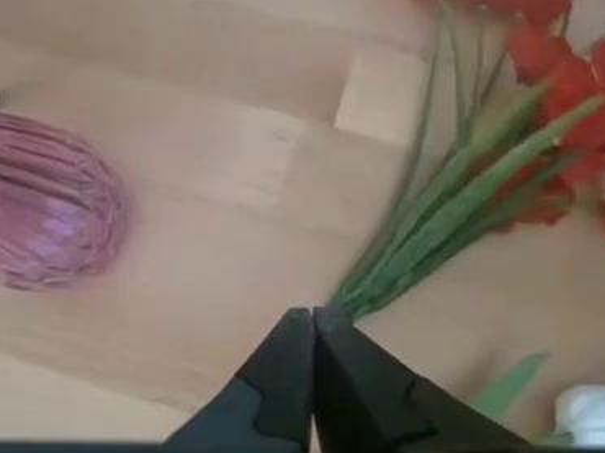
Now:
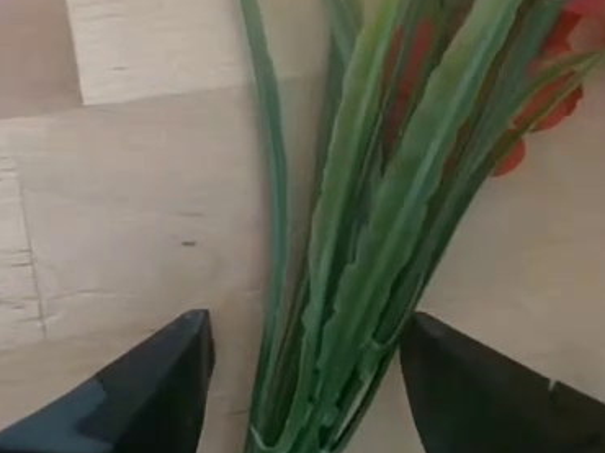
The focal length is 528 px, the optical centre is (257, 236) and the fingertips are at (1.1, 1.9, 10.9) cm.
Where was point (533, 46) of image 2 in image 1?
[536, 185]
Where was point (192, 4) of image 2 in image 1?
[402, 103]
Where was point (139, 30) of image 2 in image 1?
[373, 104]
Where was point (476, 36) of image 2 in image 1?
[504, 168]
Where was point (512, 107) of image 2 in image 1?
[513, 204]
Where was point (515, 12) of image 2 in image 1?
[523, 164]
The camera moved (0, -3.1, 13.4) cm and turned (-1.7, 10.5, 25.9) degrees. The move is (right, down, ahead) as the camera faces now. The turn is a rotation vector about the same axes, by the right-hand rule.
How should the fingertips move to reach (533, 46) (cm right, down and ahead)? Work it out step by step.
Match in image 1: (536, 185)
Lens distortion: small
With the camera's turn undone = (536, 185) rotated by (1.7, -10.5, -25.9) degrees = (377, 85)
Shift in x = 377 − 533 = -156 px
Pixels from centre = 377 − 257 = 120 px
Depth = (focal length × move right − pixels from centre × move ahead) ÷ shift = (528 × 0 − 120 × 13.4) ÷ (-156) = (0 − 1608) ÷ (-156) = -1608 ÷ (-156) = 10.3 cm
Right of the camera = (x − centre x) × depth ÷ focal length = (533 − 257) × 10.3 ÷ 528 = 5.4 cm
Down from the camera = (y − centre y) × depth ÷ focal length = (46 − 236) × 10.3 ÷ 528 = -3.7 cm
From the fingertips = (right, down, depth) − fingertips = (5.4, -3.7, 10.3) − (1.1, 1.9, 10.9) = (4.3, -5.6, -0.6) cm
Between the fingers? no
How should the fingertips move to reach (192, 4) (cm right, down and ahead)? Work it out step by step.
Match in image 1: (402, 103)
Lens distortion: small
With the camera's turn undone = (402, 103) rotated by (1.7, -10.5, -25.9) degrees = (232, 62)
Shift in y = 62 − 4 = 58 px
Pixels from centre = 62 − 236 = -174 px
Depth = (focal length × move down − pixels from centre × move ahead) ÷ shift = (528 × (-3.1) − (-174) × 13.4) ÷ 58 = (-1636.8 − (-2331.6)) ÷ 58 = 694.8 ÷ 58 = 12.0 cm
Right of the camera = (x − centre x) × depth ÷ focal length = (192 − 257) × 12.0 ÷ 528 = -1.5 cm
Down from the camera = (y − centre y) × depth ÷ focal length = (4 − 236) × 12.0 ÷ 528 = -5.3 cm
From the fingertips = (right, down, depth) − fingertips = (-1.5, -5.3, 12.0) − (1.1, 1.9, 10.9) = (-2.6, -7.2, 1.1) cm
Between the fingers? no
